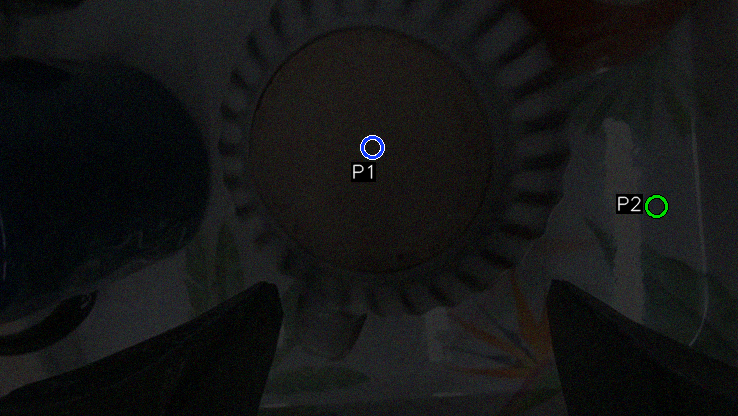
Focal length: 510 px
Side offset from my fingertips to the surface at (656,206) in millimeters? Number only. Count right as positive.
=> 90
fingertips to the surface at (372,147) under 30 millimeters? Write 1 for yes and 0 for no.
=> 0
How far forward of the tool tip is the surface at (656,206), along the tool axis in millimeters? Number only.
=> 45
